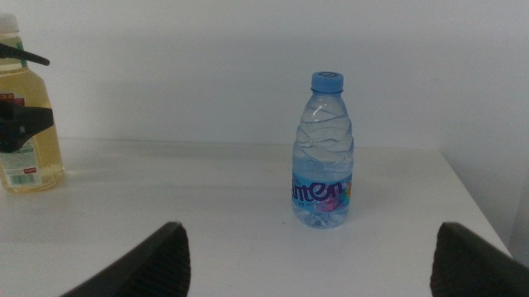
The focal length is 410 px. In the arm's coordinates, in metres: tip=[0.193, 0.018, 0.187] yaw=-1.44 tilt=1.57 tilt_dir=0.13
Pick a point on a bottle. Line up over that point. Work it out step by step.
Bottle: at (323, 143)
Spot straight below the gripper: below the picture
Gap right in the picture ≈ 0.026 m
Gap up in the picture ≈ 0.298 m
Picture right, in the arm's axes = (cos(yaw), sin(yaw)) = (cos(-1.44), sin(-1.44)) = (0.130, -0.991)
Picture up, in the arm's axes = (-sin(yaw), cos(yaw)) = (0.991, 0.130)
Move = gap right × picture right + gap up × picture up = 0.026 × (0.130, -0.991) + 0.298 × (0.991, 0.130) = (0.299, 0.013) m
New position = tip + move = (0.193, 0.018) + (0.299, 0.013) = (0.492, 0.031) m
Length of the move = √(0.299² + 0.013²) = 0.299 m
Lined up before the move (within 0.02 m)? 0.299 ≥ 0.02, so no
